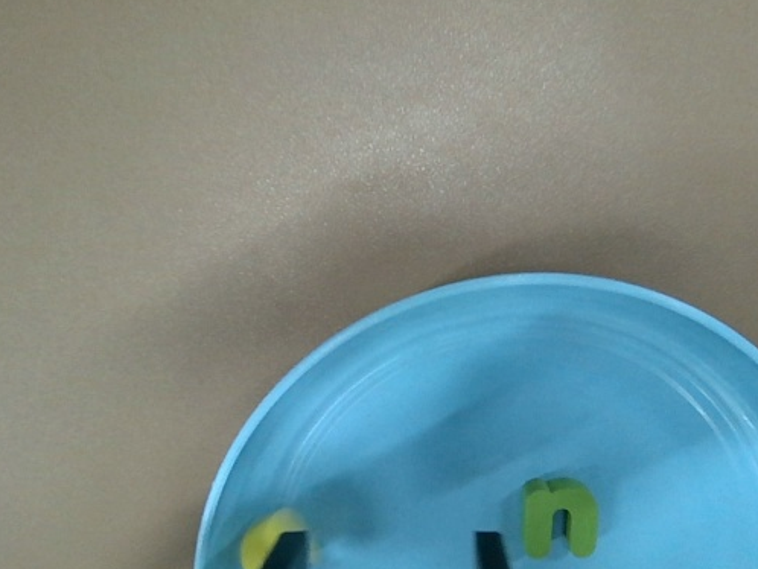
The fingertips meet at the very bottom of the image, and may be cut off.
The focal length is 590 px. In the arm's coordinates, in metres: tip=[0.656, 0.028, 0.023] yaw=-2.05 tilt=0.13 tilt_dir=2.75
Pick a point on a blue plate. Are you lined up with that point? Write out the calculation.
Blue plate: pixel (407, 435)
Spot straight below the gripper: (393, 519)
Gap right in the picture: about 0.005 m
Gap up in the picture: about 0.027 m
Picture right, in the arm's axes = (cos(yaw), sin(yaw)) = (cos(-2.05), sin(-2.05)) = (-0.461, -0.887)
Picture up, in the arm's axes = (-sin(yaw), cos(yaw)) = (0.887, -0.461)
Move = gap right * picture right + gap up * picture up = 0.005 * (-0.461, -0.887) + 0.027 * (0.887, -0.461) = (0.022, -0.017) m
Target = tip + move = (0.656, 0.028) + (0.022, -0.017) = (0.678, 0.011) m
Distance to move = sqrt(0.022^2 + (-0.017)^2) = 0.028 m
Lined up (within 0.02 m)? 0.028 >= 0.02, so no
